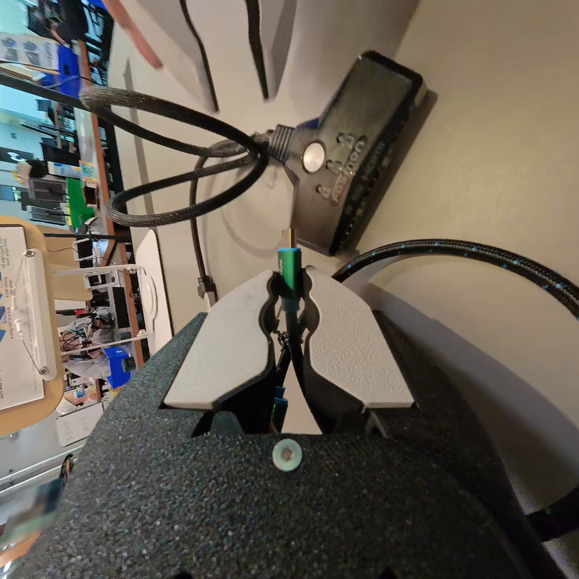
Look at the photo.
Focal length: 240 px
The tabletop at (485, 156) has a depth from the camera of 100 mm.
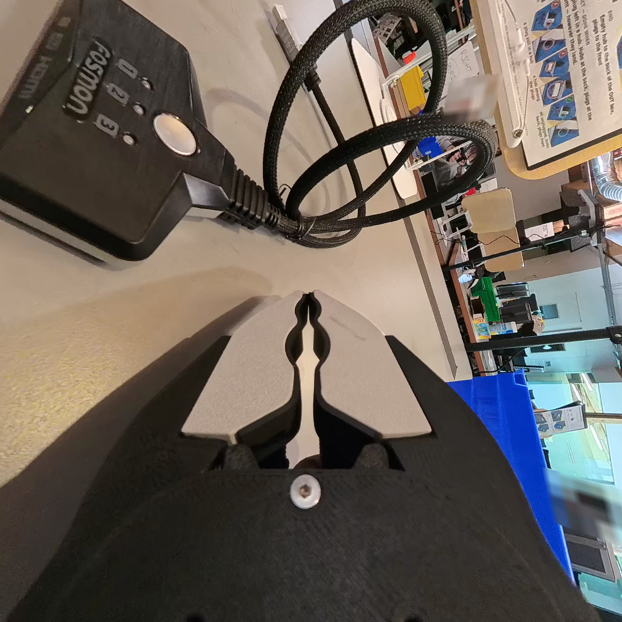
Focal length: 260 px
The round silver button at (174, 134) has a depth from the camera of 99 mm.
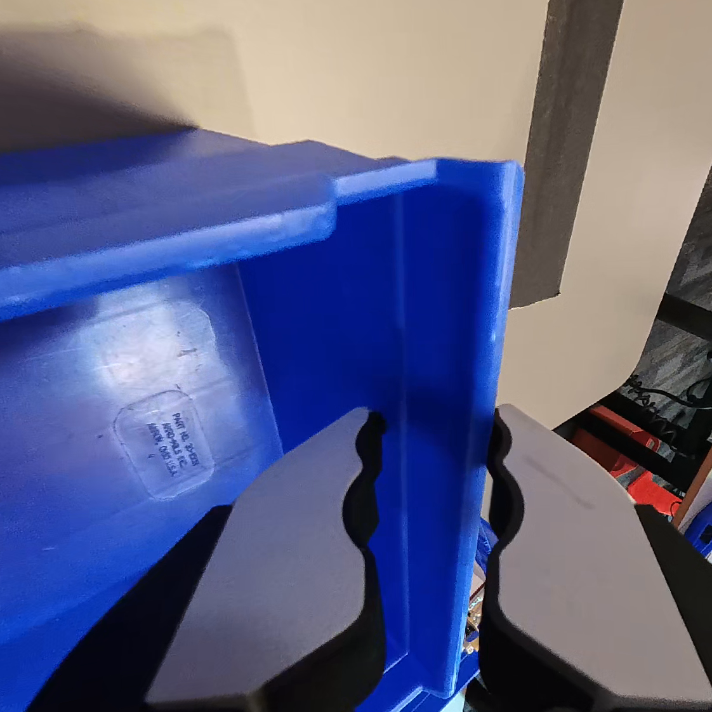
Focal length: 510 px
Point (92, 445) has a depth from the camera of 175 mm.
